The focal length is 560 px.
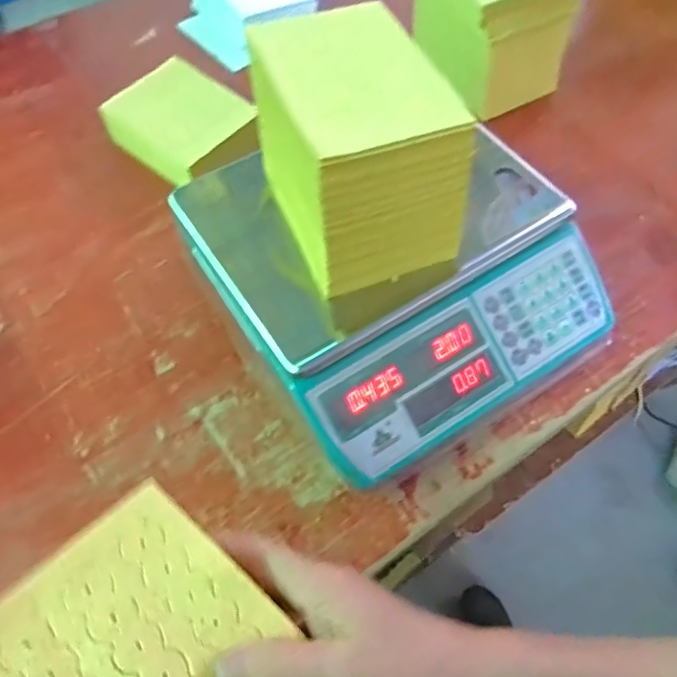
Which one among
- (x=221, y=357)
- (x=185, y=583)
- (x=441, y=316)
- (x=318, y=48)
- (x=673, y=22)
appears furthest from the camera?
(x=673, y=22)

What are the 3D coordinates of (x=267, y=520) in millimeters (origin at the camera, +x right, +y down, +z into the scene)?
(-59, 152, 463)

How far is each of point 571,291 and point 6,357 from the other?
0.54m

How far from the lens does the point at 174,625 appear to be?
0.27 m

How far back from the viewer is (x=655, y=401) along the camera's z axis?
1.41 metres

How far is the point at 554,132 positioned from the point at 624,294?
23.9cm

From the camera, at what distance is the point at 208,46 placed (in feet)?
2.56

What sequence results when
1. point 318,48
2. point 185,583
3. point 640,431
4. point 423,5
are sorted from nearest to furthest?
point 185,583 < point 318,48 < point 423,5 < point 640,431

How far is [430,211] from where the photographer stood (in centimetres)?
42.6

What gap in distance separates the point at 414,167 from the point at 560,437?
0.78 m

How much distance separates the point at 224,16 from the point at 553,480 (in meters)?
1.20

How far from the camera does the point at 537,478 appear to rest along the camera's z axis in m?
0.99

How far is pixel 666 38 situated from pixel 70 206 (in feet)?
2.69

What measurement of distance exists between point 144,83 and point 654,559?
139.3 centimetres

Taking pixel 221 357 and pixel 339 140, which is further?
pixel 221 357

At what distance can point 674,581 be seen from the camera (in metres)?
1.23

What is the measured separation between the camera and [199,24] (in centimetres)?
80.0

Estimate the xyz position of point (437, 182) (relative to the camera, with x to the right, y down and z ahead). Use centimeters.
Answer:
(7.3, -11.4, 41.0)

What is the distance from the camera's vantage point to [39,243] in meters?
0.63

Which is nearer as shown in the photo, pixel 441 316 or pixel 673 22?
pixel 441 316

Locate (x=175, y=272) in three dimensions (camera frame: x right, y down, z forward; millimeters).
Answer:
(-173, -70, 600)

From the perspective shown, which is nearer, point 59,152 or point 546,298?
point 546,298

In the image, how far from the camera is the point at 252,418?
20.09 inches
